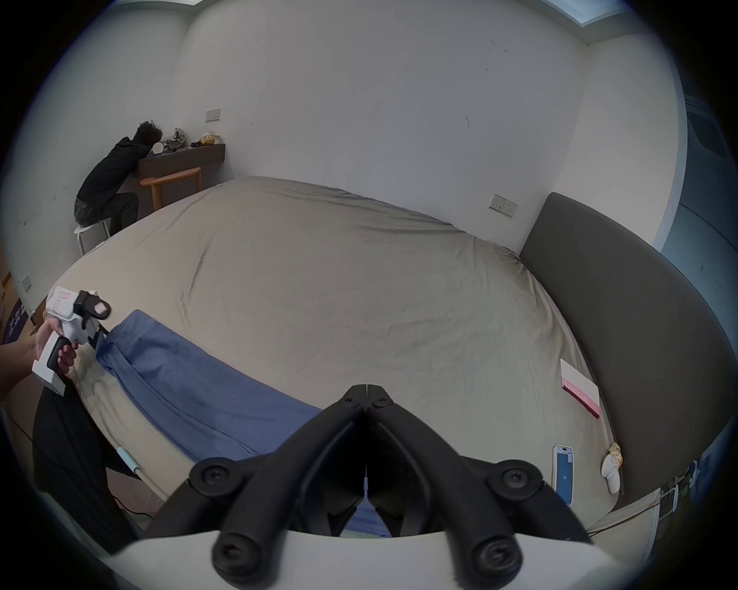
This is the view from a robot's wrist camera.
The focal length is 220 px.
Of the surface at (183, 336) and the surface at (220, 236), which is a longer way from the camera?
surface at (220, 236)

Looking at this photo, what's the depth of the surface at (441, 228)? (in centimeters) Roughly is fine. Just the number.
115

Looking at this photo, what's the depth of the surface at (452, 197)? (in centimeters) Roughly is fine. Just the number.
118

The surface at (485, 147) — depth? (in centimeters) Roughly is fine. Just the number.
95

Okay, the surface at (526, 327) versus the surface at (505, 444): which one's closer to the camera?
surface at (505, 444)

